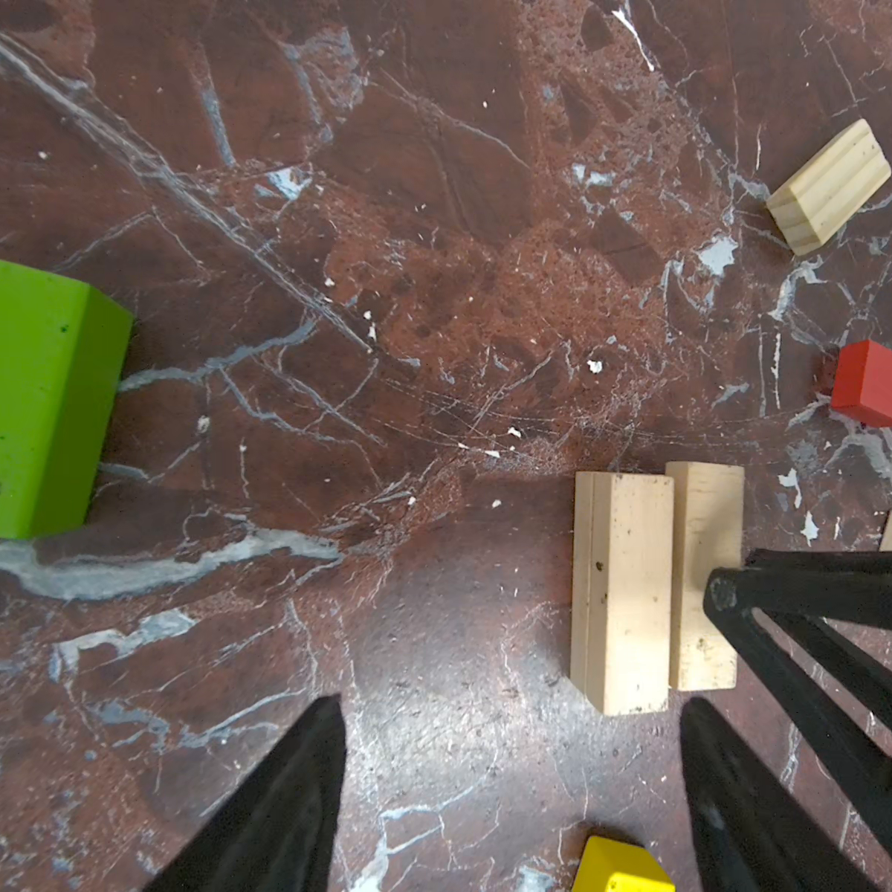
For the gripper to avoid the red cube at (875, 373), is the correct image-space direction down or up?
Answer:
down
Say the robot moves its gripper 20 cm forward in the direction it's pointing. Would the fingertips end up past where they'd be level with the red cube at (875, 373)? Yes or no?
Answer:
yes
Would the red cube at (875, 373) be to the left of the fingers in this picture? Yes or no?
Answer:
no
